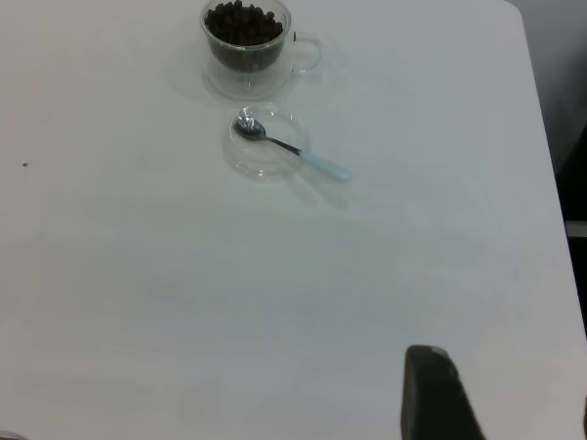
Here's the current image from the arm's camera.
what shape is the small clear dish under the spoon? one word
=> round
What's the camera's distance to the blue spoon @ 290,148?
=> About 0.588 m.
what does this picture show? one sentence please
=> a pale tabletop with a clear glass cup of dark round beads or beans, a small clear dish with a spoon resting on it, and a dark gripper finger near the bottom edge.
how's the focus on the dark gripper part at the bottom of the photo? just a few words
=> a bit blurry
